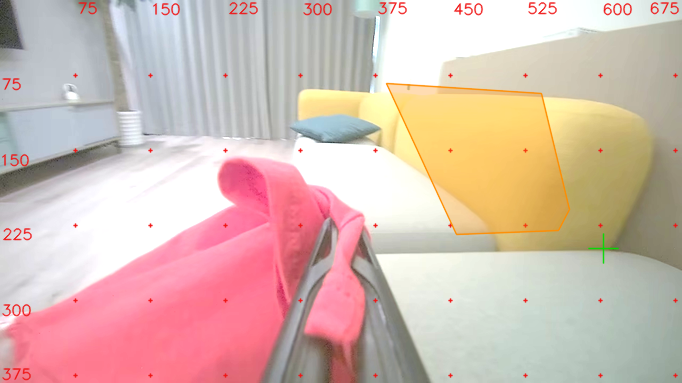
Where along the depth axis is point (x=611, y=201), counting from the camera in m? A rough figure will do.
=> 0.6 m
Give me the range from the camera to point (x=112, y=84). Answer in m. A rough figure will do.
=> 2.6 m
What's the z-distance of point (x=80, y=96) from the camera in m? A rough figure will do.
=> 2.3 m
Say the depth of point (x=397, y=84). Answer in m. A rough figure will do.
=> 2.5 m
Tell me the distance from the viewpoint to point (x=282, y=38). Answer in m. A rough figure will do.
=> 3.2 m
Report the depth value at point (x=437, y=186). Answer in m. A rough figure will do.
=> 1.0 m
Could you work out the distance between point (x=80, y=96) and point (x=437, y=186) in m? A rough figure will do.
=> 3.3 m
